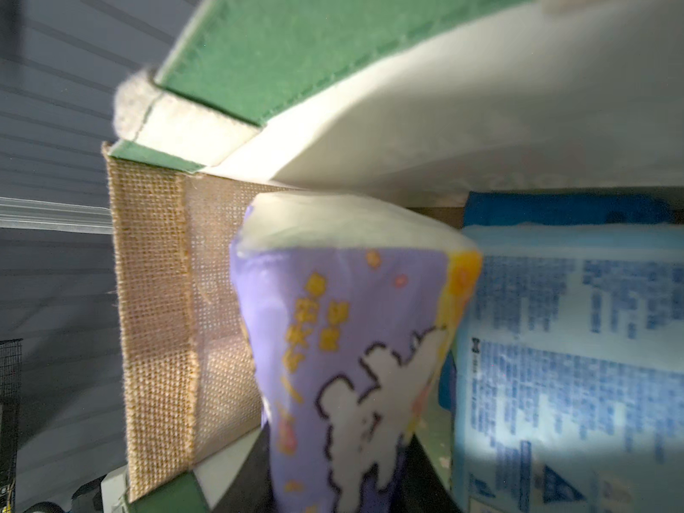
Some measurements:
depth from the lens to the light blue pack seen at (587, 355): 96 millimetres.
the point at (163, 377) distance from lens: 138 millimetres.
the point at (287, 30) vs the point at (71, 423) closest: The point at (287, 30).
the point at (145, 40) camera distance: 289 millimetres.
